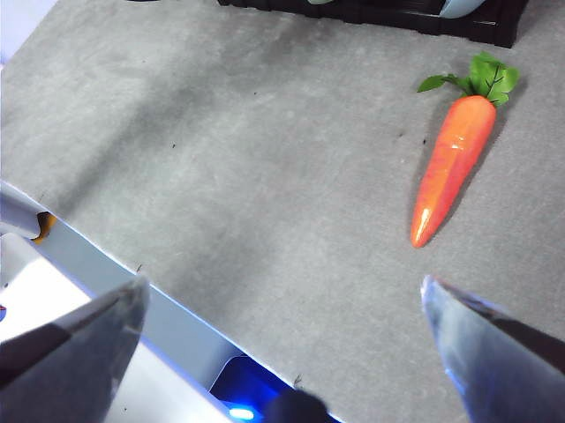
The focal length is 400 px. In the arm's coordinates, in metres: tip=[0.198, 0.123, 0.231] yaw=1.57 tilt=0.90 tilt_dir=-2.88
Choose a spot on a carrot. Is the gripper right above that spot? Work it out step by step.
Carrot: pixel (468, 125)
Where the gripper would land: (372, 367)
Gap right in the picture ≈ 0.103 m
Gap up in the picture ≈ 0.182 m
Picture right, in the arm's axes = (cos(yaw), sin(yaw)) = (cos(1.57), sin(1.57)) = (0.001, 1.000)
Picture up, in the arm's axes = (-sin(yaw), cos(yaw)) = (-1.000, 0.001)
Move = gap right × picture right + gap up × picture up = 0.103 × (0.001, 1.000) + 0.182 × (-1.000, 0.001) = (-0.182, 0.103) m
Target = tip + move = (0.198, 0.123) + (-0.182, 0.103) = (0.016, 0.226) m
Distance to move = √((-0.182)² + 0.103²) = 0.209 m
Lined up (within 0.02 m)? 0.209 ≥ 0.02, so no
